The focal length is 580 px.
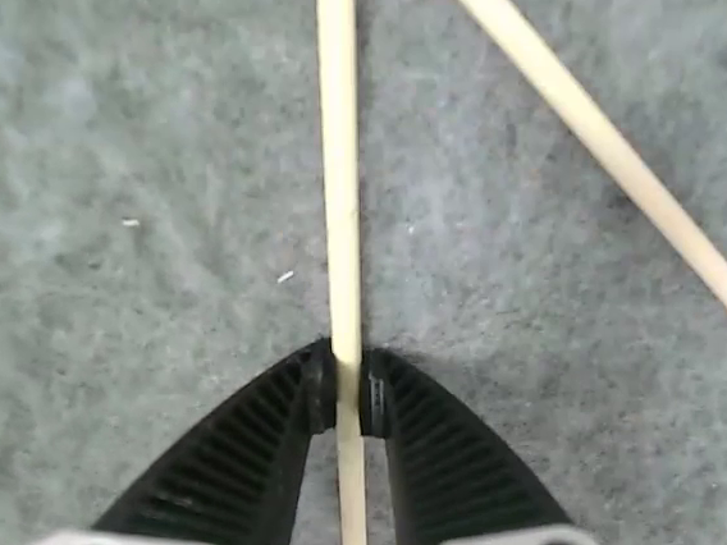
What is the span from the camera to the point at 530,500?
0.088 m

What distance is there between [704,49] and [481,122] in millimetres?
44

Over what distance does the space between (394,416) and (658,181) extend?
0.074 metres

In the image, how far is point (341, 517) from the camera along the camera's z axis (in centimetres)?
15.2

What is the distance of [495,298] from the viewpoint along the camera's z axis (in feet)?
0.433

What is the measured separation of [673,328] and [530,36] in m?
0.077

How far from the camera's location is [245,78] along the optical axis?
10.9 centimetres

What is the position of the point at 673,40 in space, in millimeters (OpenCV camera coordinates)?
(59, -44, 110)

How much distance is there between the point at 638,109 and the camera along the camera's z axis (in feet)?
0.378

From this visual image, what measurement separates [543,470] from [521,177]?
81 mm

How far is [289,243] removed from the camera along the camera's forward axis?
0.407ft

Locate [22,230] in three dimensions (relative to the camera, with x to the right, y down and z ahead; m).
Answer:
(-0.068, -0.008, 0.117)

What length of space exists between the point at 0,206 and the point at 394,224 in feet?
0.255

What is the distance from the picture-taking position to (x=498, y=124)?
0.116 metres

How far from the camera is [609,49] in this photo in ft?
0.360

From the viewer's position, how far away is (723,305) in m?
0.136

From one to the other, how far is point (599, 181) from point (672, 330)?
44mm

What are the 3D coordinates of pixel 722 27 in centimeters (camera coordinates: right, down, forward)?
(6.8, -4.7, 11.0)
